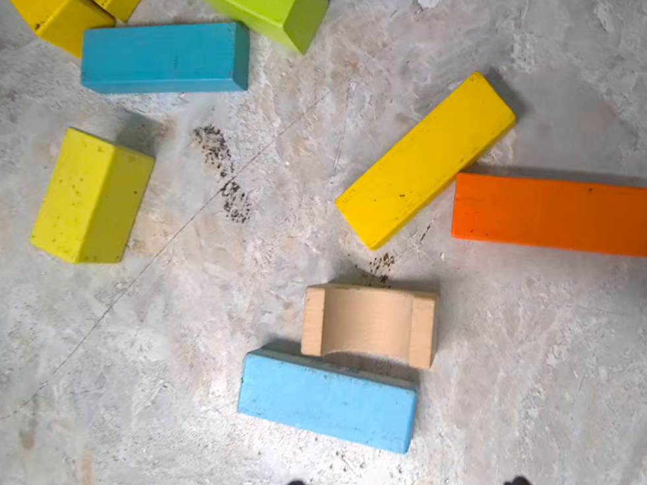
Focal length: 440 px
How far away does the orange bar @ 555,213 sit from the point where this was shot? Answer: Roughly 18.8 centimetres
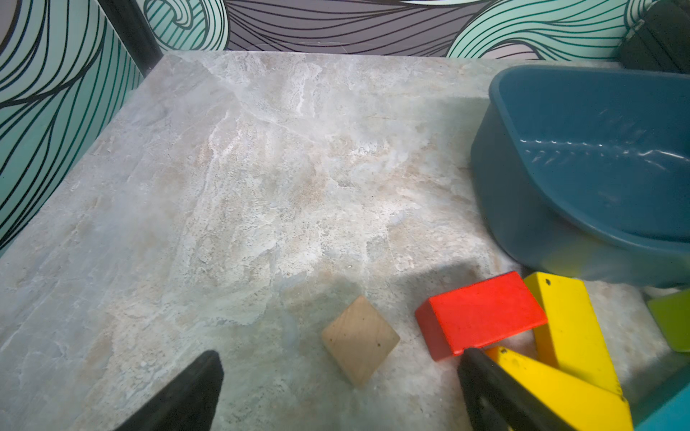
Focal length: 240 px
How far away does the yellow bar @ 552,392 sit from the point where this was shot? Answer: Roughly 10.8 centimetres
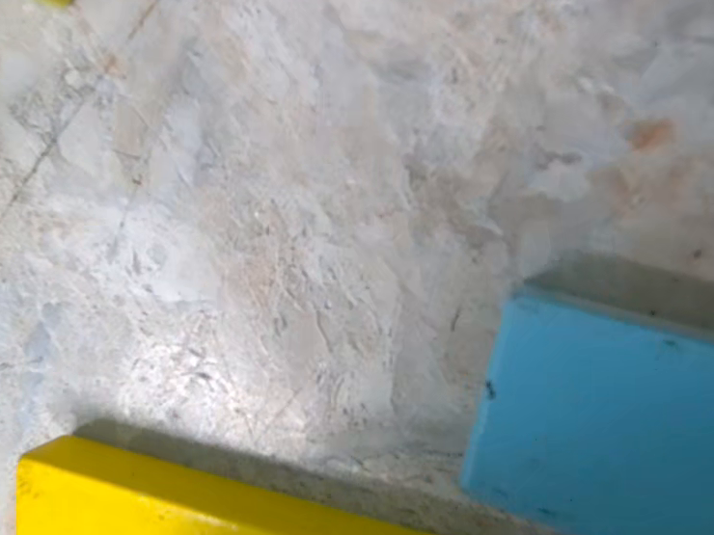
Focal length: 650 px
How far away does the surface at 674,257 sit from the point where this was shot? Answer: Roughly 9.6 centimetres
